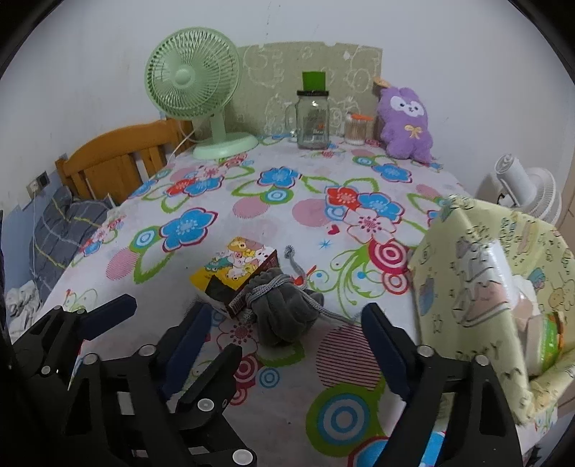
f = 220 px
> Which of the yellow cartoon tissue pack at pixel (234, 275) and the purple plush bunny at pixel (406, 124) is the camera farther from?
the purple plush bunny
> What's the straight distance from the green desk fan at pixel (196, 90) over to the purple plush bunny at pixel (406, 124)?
457 mm
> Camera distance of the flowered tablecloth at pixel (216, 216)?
295 mm
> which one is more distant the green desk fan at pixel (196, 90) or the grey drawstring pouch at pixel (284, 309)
the green desk fan
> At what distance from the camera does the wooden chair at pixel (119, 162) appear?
648 mm
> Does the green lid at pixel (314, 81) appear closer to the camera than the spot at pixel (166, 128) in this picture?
yes
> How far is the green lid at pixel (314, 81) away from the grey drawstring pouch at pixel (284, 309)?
456 mm
